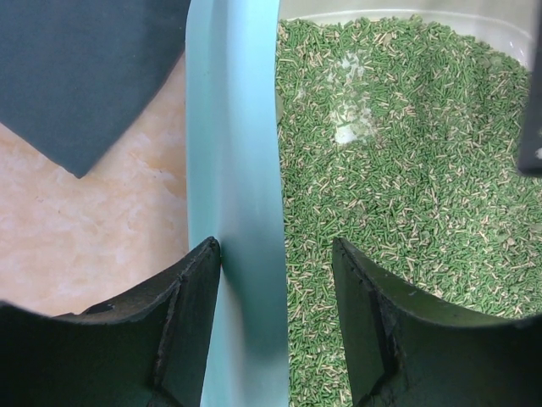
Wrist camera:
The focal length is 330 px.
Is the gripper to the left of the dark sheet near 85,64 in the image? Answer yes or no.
no
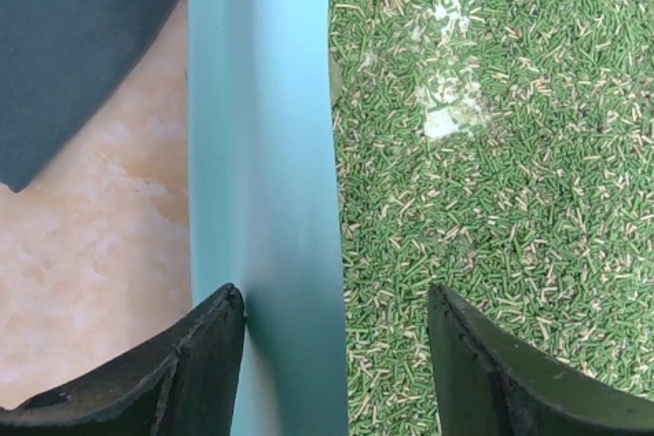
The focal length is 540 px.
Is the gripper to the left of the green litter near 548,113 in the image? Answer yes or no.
yes
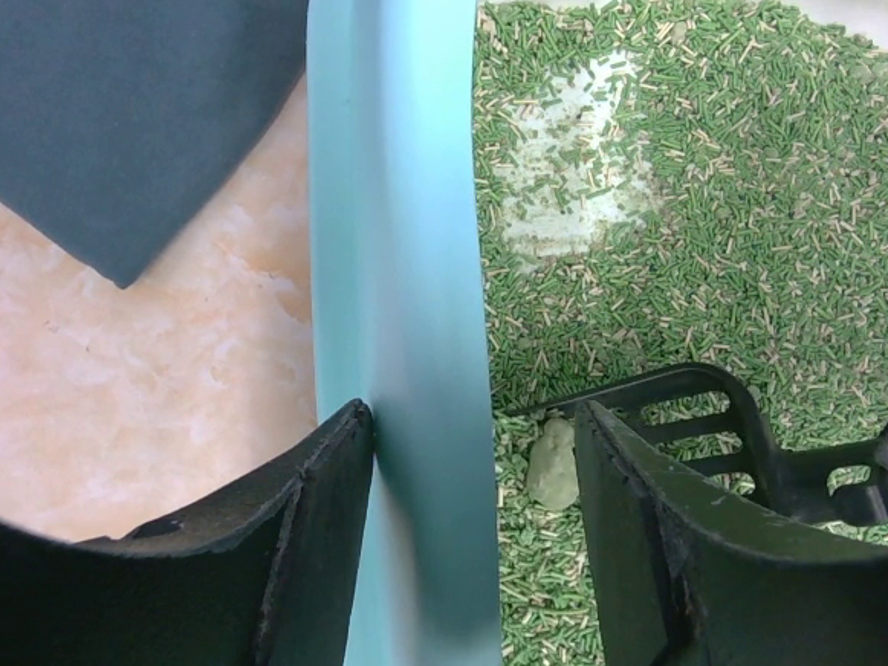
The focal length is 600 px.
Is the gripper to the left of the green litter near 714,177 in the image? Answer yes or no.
yes
